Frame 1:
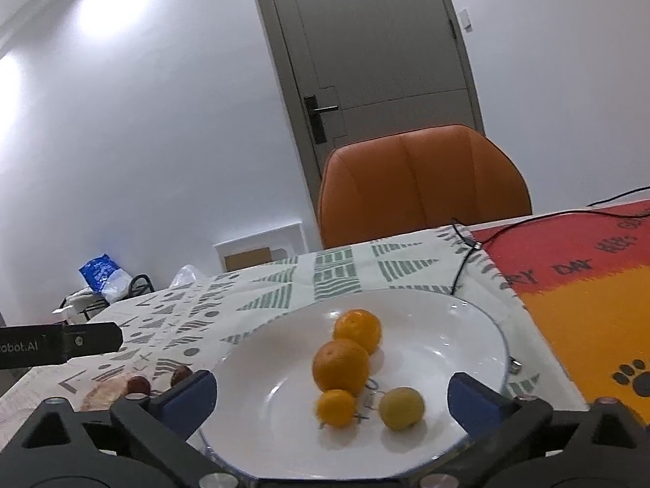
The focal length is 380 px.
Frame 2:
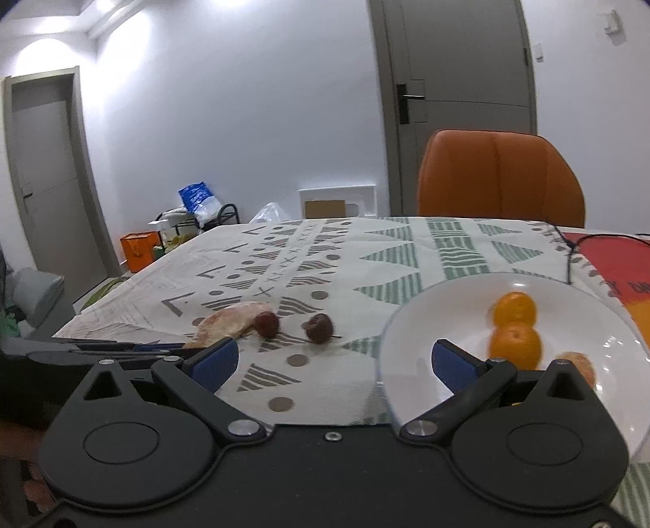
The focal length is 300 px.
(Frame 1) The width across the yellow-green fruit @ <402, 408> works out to 0.028 m.
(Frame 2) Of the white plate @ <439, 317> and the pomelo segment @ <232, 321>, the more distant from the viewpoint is the pomelo segment.
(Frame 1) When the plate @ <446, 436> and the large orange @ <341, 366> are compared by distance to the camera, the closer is the plate.
